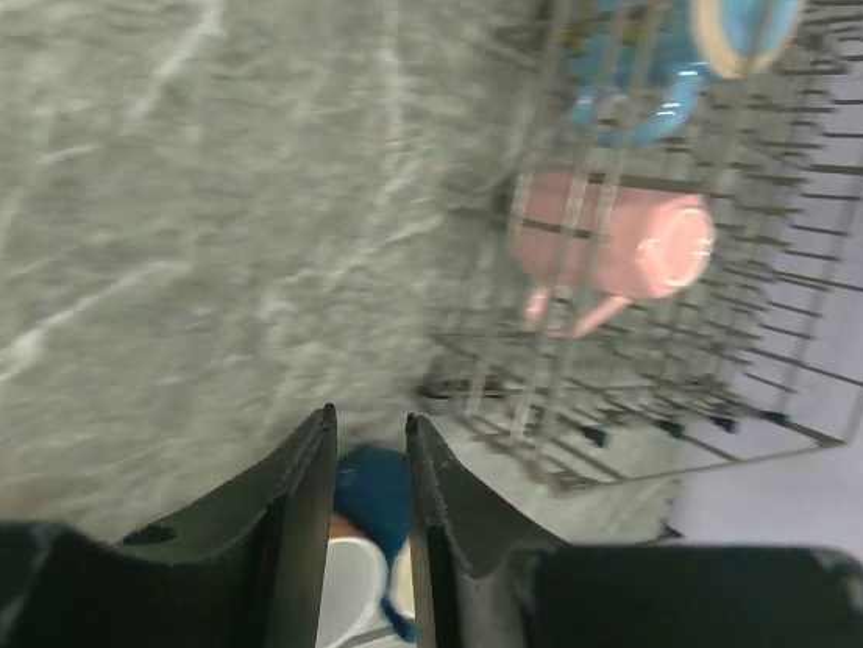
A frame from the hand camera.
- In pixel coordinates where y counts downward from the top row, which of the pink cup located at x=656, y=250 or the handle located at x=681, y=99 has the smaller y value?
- the handle
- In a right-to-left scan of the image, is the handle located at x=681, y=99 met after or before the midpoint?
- before
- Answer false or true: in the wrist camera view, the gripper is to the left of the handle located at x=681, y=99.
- true
